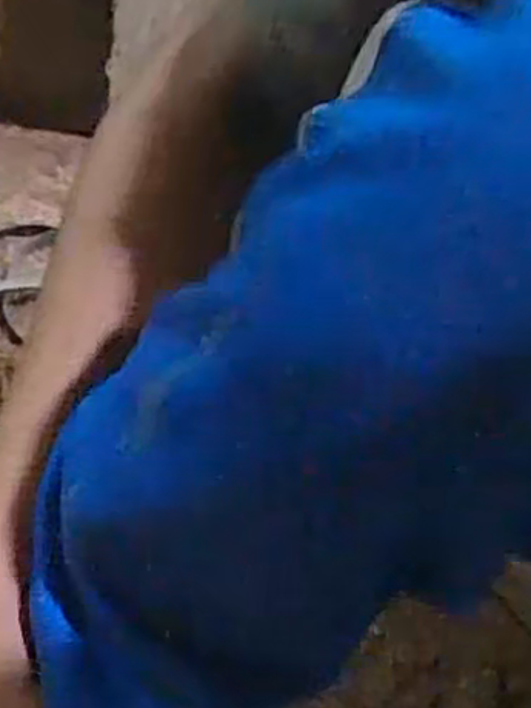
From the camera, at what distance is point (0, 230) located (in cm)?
74.1

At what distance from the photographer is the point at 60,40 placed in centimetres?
73.3

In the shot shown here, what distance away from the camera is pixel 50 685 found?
30.7cm

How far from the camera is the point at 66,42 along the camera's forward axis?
732 mm

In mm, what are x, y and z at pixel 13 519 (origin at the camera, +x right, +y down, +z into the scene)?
(-82, 53, 322)

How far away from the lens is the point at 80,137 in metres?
0.786

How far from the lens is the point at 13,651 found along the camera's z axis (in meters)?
0.305

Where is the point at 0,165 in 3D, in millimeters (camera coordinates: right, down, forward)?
(-201, -142, 776)

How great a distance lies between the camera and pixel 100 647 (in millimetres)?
317

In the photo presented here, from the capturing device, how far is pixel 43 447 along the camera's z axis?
1.101 feet

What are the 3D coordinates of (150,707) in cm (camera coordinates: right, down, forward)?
(-3.7, 11.4, 31.8)

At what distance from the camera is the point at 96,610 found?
1.053ft
